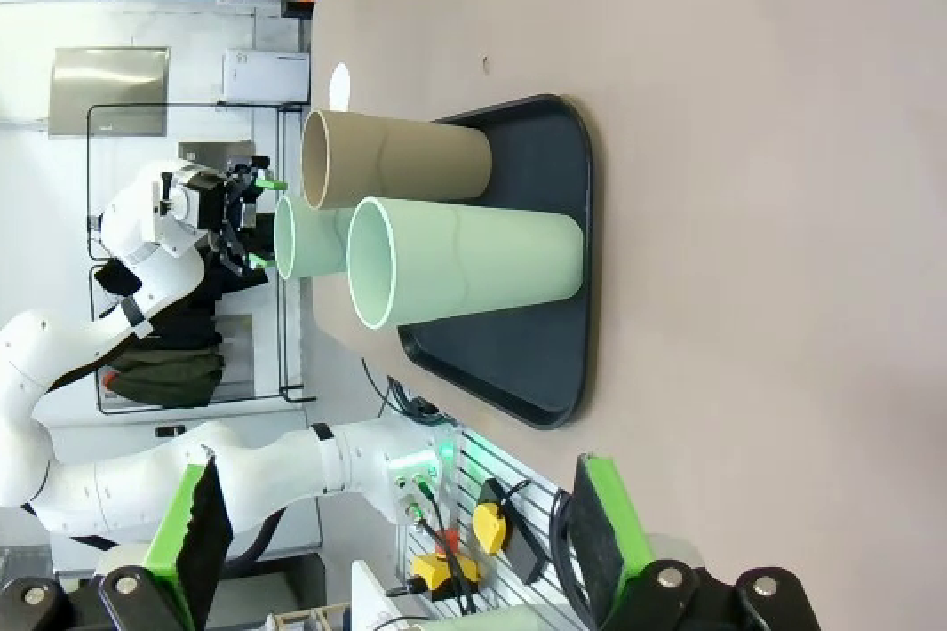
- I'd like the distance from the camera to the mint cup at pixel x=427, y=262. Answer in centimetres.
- About 39.3 cm from the camera.
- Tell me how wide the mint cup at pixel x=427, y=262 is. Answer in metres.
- About 0.070 m across.
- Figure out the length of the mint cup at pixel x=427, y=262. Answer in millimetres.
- I'd say 169 mm.
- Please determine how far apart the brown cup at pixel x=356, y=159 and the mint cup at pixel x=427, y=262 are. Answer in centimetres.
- Somewhere around 15.3 cm.
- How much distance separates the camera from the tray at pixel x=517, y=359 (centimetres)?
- Somewhere near 54.9 cm.
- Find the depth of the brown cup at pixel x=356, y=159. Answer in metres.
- Roughly 0.508 m from the viewpoint.
